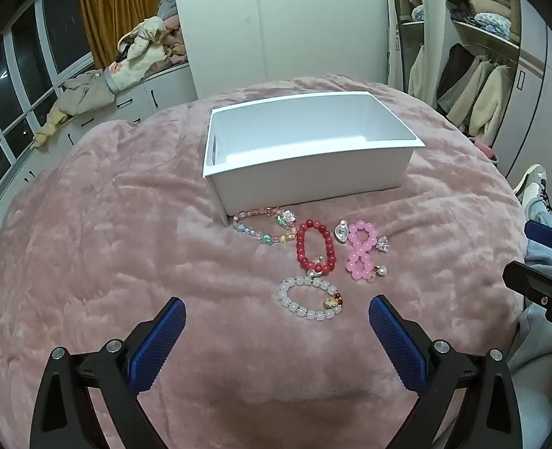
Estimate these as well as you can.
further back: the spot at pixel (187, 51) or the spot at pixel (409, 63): the spot at pixel (409, 63)
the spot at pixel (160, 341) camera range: 7.6 cm
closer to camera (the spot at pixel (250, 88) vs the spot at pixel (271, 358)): the spot at pixel (271, 358)
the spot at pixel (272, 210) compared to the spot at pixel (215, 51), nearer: the spot at pixel (272, 210)
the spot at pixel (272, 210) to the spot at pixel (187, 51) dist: 108.0 cm
